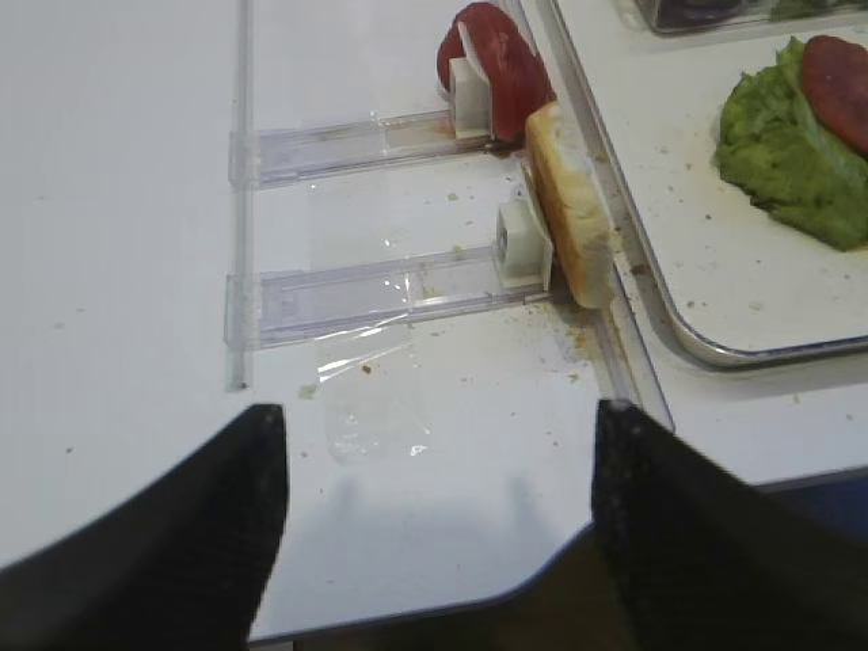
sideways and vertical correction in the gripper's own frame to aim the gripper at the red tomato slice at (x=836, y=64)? Right 18.7 cm, up 5.6 cm.
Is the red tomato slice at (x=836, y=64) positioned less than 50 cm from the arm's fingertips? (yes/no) Yes.
